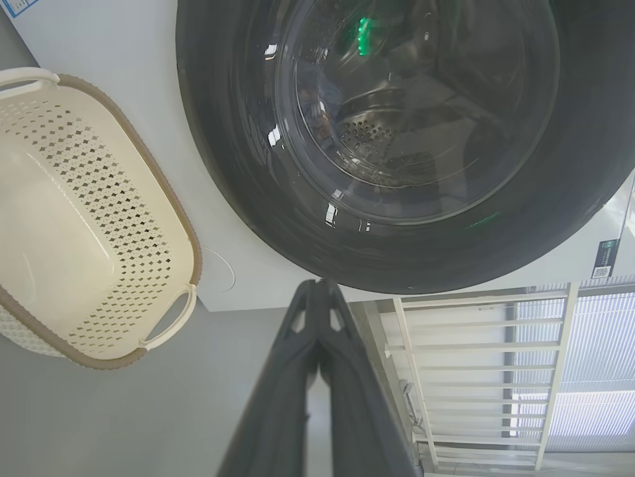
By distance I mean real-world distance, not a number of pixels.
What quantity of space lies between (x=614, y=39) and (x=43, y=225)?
626 millimetres

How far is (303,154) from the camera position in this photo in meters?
0.404

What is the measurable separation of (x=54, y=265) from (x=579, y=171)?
612 mm

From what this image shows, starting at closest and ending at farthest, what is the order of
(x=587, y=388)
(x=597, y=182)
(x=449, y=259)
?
(x=597, y=182)
(x=449, y=259)
(x=587, y=388)

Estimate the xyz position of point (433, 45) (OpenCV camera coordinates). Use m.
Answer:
(0.121, -0.200, 0.323)

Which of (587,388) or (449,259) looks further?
(587,388)

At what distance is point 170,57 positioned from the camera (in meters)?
0.348

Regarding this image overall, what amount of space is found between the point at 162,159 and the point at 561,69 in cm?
46.2

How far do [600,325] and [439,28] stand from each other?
146.4 centimetres

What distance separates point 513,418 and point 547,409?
0.210 metres

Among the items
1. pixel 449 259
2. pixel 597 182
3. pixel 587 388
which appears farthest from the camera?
pixel 587 388

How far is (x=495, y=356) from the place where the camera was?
1.514 m

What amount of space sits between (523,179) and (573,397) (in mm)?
1726

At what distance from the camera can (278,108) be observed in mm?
359

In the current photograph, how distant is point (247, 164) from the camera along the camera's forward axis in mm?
368

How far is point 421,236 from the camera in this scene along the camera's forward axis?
39.3 cm

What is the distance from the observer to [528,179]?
33.5 cm

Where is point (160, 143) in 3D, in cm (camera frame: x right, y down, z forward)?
(-20.3, -12.3, 41.6)

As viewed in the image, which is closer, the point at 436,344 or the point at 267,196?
the point at 267,196

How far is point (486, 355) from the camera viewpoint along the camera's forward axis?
5.029ft

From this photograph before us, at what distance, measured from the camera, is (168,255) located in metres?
0.467

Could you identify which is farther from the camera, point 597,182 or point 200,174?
point 200,174

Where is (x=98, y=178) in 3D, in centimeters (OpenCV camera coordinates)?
(-28.3, -7.7, 41.7)
